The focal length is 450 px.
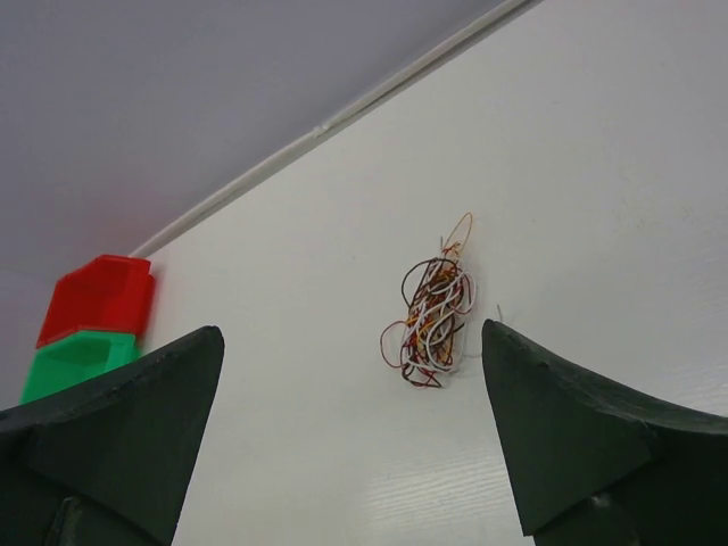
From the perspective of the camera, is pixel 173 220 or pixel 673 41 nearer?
pixel 673 41

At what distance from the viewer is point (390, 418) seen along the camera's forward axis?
1.260ft

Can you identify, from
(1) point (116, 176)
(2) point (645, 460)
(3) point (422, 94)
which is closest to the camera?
(2) point (645, 460)

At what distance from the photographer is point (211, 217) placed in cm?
68.1

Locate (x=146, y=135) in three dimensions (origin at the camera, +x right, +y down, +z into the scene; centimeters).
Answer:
(-29.5, -18.8, 59.8)

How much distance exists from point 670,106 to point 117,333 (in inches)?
26.84

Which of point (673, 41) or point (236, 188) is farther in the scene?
point (236, 188)

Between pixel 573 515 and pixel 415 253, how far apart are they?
358 mm

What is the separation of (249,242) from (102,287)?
32.1 cm

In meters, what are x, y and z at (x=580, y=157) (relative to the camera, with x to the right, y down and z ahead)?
(0.180, -0.100, 0.375)

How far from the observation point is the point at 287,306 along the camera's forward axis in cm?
51.1

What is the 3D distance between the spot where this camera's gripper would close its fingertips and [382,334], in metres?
0.28

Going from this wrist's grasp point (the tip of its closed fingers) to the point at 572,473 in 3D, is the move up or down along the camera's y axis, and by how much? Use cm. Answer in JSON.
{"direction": "down", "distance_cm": 1.8}

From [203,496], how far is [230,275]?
265 mm

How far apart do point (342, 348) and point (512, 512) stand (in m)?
0.20

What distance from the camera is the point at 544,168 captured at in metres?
0.39

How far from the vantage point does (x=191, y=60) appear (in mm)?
515

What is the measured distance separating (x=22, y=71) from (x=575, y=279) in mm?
609

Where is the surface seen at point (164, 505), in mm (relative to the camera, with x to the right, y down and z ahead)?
(-48, 55, 106)

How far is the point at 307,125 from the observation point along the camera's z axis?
0.62 meters

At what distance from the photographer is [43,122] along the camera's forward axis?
1.821ft

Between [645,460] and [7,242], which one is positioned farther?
[7,242]

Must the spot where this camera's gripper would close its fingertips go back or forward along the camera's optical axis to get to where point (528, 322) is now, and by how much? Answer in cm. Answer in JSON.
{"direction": "forward", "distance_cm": 19.9}

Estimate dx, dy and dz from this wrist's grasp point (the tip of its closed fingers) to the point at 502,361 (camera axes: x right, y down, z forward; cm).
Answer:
(4.4, 0.5, -2.2)

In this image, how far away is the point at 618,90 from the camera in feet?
1.24

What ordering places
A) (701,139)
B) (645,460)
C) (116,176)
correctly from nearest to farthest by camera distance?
(645,460) → (701,139) → (116,176)

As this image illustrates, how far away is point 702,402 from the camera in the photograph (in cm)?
27.0
